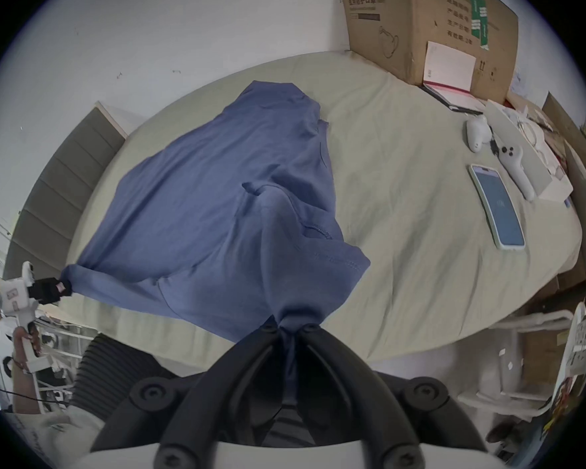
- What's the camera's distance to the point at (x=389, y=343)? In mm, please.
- 154 mm from the camera.
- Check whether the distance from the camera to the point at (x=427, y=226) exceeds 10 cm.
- yep
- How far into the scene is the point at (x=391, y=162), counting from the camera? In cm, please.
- It's roughly 24.6 cm from the lens.
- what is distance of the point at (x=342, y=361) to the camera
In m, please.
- Somewhere near 0.060 m.
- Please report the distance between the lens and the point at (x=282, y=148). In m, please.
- Somewhere near 0.282 m.
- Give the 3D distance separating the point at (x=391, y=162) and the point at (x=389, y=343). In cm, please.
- My estimate is 24.1 cm.
